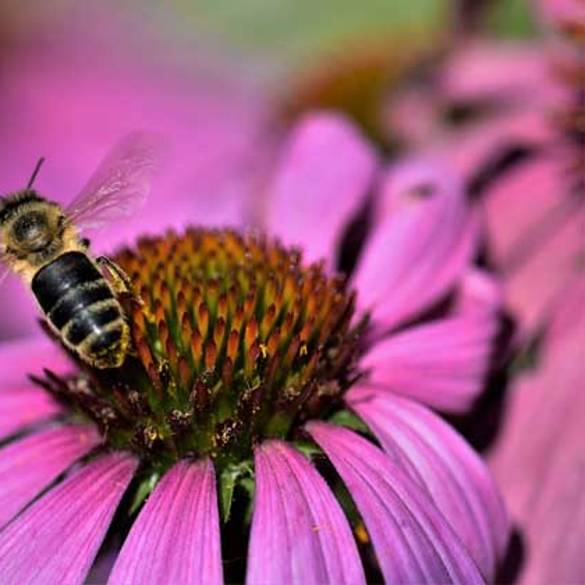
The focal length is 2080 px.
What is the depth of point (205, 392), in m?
0.156
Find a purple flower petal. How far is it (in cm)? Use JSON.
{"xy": [440, 471], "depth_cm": 15.4}
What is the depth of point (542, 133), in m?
0.196
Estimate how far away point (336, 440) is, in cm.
15.4
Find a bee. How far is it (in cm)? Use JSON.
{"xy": [53, 256], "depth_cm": 16.6}
